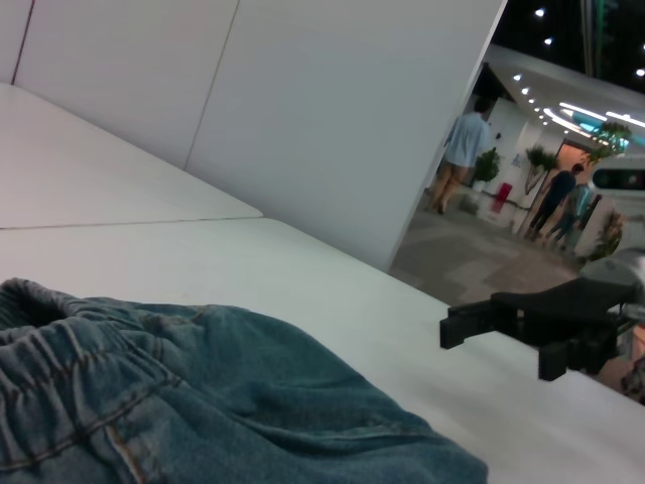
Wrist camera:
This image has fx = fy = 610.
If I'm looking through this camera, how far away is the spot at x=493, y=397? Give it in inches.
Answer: Its depth is about 22.3 in.
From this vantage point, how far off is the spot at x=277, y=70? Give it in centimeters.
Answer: The depth is 93.9 cm.
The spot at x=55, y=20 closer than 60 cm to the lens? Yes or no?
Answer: No
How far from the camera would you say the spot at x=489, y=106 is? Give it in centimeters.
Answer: Around 532.6 cm.
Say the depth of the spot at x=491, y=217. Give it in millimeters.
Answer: Around 5445 mm.
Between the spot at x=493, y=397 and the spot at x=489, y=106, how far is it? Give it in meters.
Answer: It comes to 5.121 m.
